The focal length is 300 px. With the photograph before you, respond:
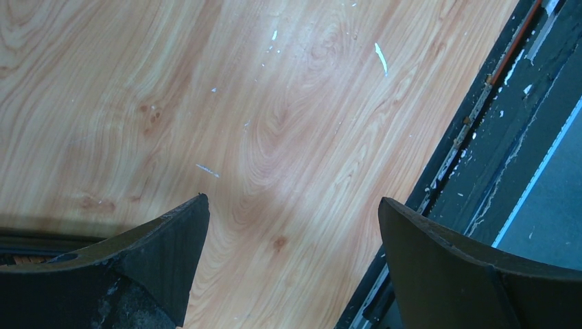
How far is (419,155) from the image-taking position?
326mm

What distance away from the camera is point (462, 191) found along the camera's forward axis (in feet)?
1.166

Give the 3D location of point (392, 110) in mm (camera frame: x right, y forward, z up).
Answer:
(98, 304, 59)

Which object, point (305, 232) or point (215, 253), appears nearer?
point (215, 253)

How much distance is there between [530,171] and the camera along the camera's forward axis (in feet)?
1.229

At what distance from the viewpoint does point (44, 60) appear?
0.215 metres

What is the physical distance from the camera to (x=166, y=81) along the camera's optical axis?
0.241m

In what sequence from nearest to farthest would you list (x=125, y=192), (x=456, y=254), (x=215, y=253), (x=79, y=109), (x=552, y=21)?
(x=456, y=254)
(x=79, y=109)
(x=125, y=192)
(x=215, y=253)
(x=552, y=21)

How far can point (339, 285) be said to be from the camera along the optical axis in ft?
1.114

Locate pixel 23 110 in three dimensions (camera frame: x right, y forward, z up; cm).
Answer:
(-20.3, 21.9, 4.3)

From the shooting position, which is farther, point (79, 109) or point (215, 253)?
point (215, 253)

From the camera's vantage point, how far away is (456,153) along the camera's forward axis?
0.349 metres

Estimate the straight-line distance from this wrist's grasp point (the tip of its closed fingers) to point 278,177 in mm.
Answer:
139

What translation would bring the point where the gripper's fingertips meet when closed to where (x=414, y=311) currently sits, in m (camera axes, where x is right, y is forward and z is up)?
(0.044, -0.045, -0.034)

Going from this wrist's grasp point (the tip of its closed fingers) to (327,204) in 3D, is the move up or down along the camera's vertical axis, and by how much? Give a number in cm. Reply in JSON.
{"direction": "down", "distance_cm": 2.1}

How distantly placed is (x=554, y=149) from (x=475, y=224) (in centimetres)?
14.3

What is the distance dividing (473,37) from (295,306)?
13.70 inches

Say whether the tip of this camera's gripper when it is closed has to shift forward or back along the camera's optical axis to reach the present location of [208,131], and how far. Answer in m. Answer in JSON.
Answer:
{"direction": "forward", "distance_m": 0.110}

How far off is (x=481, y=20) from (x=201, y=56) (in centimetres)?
28.6

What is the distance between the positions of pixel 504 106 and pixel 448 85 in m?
0.087

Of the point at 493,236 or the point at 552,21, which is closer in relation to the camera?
the point at 552,21

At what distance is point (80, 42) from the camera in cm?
21.8

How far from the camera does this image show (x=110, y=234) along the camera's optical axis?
0.844 feet

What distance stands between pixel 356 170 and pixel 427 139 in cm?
8.9

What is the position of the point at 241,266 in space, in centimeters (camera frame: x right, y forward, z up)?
(-5.5, 30.0, -10.1)

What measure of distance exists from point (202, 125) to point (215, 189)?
2.33 inches

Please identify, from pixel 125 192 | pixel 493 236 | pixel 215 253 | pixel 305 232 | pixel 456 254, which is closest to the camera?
pixel 456 254
